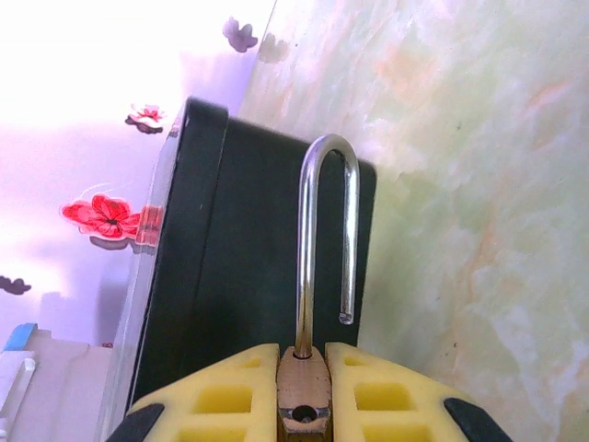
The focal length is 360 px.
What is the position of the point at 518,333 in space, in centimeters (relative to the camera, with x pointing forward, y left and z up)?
(9.4, -5.8, -3.0)

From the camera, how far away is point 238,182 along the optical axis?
136 millimetres

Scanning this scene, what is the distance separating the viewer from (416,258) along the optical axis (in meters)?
0.131

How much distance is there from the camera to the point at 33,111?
1.301 ft

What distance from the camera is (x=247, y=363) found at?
81 millimetres

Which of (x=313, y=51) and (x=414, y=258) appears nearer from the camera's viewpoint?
(x=414, y=258)

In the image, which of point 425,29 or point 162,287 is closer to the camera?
point 162,287

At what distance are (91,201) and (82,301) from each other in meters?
0.184

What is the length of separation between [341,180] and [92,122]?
385 millimetres

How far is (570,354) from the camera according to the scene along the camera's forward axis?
82 mm

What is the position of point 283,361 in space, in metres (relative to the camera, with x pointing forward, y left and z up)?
(0.085, 0.003, -0.033)

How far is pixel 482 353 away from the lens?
0.101m

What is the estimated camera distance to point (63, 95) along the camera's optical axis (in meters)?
0.395

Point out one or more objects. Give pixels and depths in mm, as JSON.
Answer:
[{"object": "tiny padlock", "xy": [303, 387], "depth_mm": 77}, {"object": "pale green marbled table", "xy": [460, 184], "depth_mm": 120}, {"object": "rectangular tin", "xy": [239, 276], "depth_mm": 131}]

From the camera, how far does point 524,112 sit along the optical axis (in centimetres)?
10.4

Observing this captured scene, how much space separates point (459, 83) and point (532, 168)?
0.047 metres

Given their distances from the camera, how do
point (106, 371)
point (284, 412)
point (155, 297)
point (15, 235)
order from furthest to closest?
point (15, 235)
point (106, 371)
point (155, 297)
point (284, 412)

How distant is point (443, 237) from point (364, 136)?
0.243ft
